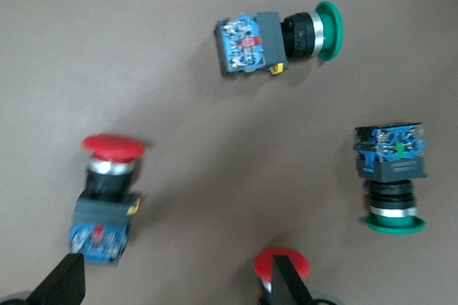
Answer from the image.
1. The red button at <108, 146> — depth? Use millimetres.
The camera sees the red button at <108, 146> at a depth of 191mm.
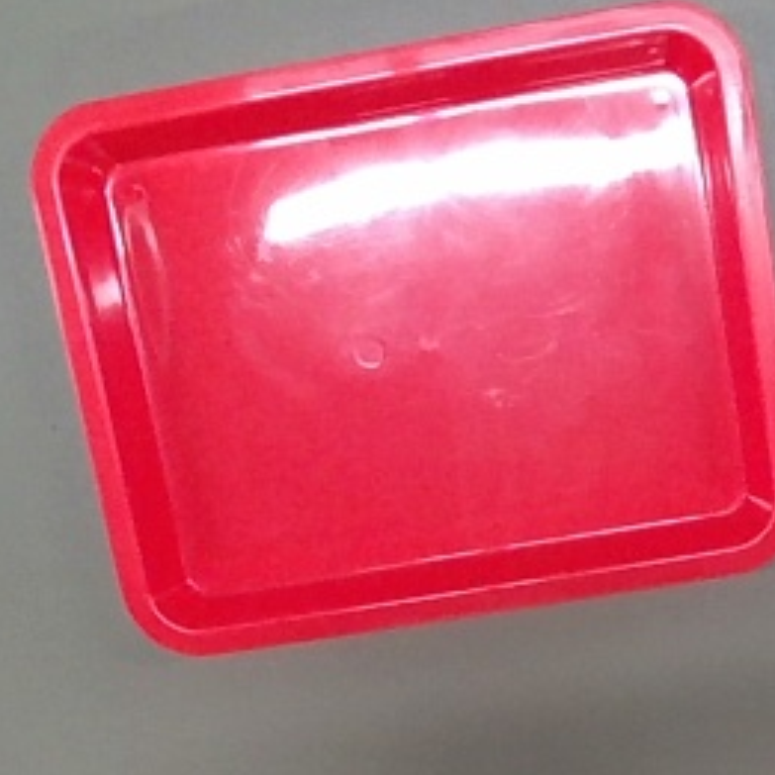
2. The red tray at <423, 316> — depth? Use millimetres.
The camera sees the red tray at <423, 316> at a depth of 561mm.
